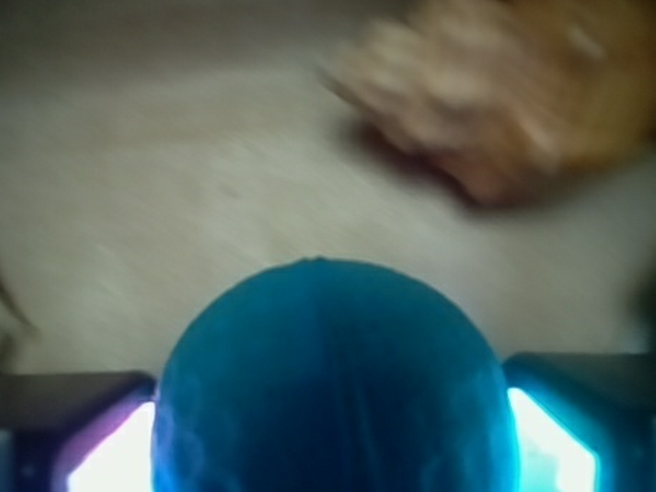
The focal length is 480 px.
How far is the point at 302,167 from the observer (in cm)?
7.4

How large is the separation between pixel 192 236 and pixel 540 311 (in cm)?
5.4

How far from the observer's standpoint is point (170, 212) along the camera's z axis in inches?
2.87

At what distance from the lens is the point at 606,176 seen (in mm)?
72

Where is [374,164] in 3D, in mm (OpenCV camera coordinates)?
(7, -13, 74)

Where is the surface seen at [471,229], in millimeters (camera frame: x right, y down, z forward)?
(22, -2, 73)

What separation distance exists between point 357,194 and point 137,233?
0.114 ft

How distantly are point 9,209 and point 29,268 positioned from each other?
0.41 inches

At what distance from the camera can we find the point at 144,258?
0.236 feet

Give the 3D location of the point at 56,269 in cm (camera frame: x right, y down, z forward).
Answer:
(-4.2, 0.4, 7.1)

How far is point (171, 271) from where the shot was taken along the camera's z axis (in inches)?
2.82

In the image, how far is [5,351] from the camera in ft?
0.227

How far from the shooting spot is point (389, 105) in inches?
2.39

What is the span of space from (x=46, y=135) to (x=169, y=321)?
3.7 centimetres

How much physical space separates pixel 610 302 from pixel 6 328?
9.2cm

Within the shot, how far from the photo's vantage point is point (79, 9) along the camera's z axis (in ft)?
0.233

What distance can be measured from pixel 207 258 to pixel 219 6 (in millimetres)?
40

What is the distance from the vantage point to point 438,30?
56mm
